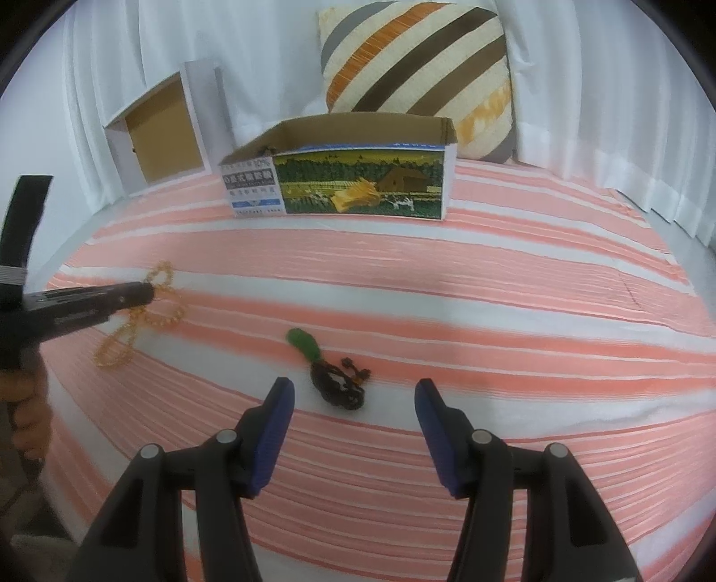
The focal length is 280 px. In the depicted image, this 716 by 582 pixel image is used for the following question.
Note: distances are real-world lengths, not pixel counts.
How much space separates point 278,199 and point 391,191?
13.4cm

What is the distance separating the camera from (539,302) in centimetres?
18.5

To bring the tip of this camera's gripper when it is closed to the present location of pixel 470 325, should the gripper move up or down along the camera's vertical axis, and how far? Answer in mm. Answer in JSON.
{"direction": "up", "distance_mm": 25}

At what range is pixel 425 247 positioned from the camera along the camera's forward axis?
9.64 inches

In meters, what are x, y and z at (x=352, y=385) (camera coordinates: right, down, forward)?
(0.000, 0.042, 0.148)

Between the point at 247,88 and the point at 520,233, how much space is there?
0.66 meters

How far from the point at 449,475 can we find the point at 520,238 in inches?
10.46

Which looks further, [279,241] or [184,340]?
[279,241]

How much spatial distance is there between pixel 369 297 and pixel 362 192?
13.4 cm

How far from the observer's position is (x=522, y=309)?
183 mm

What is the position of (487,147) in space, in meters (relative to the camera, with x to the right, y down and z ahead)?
(0.256, -0.307, 0.410)

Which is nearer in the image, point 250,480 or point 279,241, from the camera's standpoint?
point 250,480

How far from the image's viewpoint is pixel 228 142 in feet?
1.82

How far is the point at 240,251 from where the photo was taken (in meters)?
0.27

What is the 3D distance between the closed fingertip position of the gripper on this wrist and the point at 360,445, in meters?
0.04

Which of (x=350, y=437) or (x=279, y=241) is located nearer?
(x=350, y=437)

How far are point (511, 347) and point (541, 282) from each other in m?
0.09

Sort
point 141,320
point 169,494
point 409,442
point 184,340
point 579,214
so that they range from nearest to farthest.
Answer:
point 169,494 → point 409,442 → point 184,340 → point 141,320 → point 579,214

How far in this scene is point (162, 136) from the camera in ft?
1.84

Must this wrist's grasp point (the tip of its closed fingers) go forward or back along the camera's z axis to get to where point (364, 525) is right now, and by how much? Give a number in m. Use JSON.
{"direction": "back", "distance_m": 0.029}

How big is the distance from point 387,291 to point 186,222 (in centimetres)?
34.9

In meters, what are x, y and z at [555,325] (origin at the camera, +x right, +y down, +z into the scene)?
(0.154, 0.013, 0.168)

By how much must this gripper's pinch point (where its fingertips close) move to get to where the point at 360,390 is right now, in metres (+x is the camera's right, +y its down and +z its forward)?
(0.003, 0.009, 0.018)

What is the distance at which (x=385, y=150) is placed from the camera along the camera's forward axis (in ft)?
0.76

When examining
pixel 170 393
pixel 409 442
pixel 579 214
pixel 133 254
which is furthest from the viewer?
pixel 133 254

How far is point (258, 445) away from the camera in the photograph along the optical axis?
0.07 meters

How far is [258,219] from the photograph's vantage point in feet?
1.05
